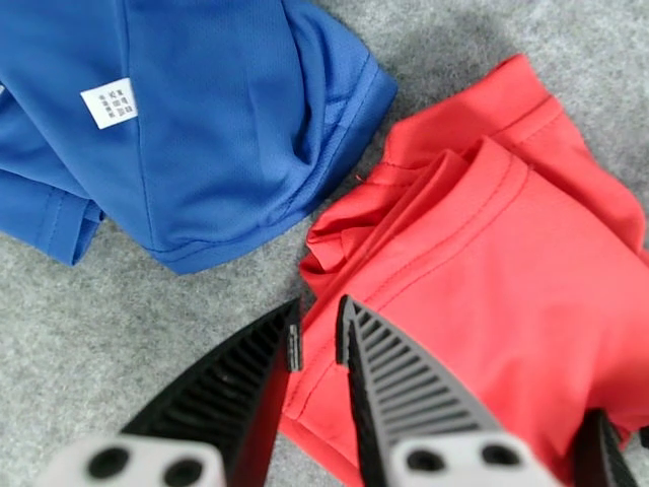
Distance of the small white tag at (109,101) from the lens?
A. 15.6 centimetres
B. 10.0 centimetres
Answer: A
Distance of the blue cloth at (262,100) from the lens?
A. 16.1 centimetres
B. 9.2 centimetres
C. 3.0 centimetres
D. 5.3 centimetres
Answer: A
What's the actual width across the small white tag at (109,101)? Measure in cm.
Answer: 1.5 centimetres
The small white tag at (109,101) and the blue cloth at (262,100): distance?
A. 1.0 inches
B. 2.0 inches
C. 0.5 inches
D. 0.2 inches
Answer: B
